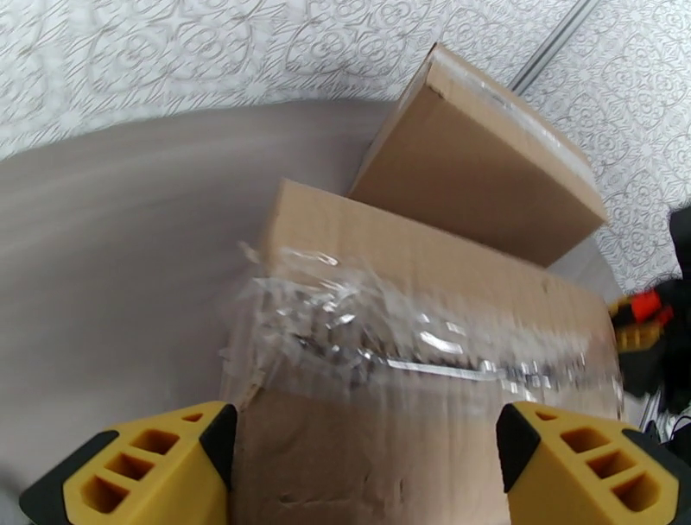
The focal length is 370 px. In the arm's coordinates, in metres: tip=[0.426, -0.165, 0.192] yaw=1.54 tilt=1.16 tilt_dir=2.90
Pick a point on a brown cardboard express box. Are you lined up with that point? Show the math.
Brown cardboard express box: pixel (408, 452)
Going straight down, the gripper lands at: (340, 438)
Offset right in the image ≈ 0.027 m
Offset up in the image ≈ -0.005 m
Image right, in the arm's axes = (cos(yaw), sin(yaw)) = (cos(1.54), sin(1.54)) = (0.031, 1.000)
Image up, in the arm's axes = (-sin(yaw), cos(yaw)) = (-1.000, 0.031)
Move = offset right · image right + offset up · image up = 0.027 · (0.031, 1.000) + (-0.005) · (-1.000, 0.031) = (0.006, 0.027) m
Goal = tip + move = (0.426, -0.165) + (0.006, 0.027) = (0.432, -0.138) m
Distance to move = √(0.006² + 0.027²) = 0.028 m
Lined up (within 0.02 m)? 0.028 ≥ 0.02, so no
